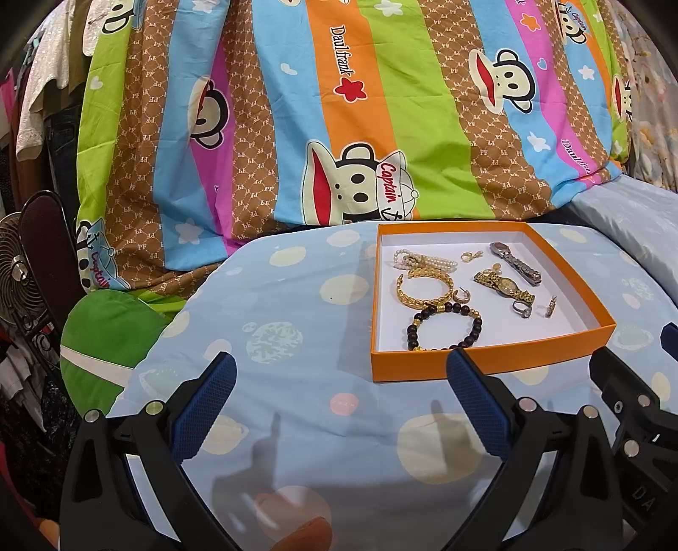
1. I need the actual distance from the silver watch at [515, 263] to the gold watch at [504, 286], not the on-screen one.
5.4 cm
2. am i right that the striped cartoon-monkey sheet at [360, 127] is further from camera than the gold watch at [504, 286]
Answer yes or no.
Yes
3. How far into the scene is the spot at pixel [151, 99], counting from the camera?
31.3 cm
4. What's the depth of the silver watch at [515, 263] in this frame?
24.8 cm
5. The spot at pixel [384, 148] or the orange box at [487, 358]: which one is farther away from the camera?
The spot at pixel [384, 148]
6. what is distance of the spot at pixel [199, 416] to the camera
6.9 cm
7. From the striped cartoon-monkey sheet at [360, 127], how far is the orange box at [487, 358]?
45.5 cm
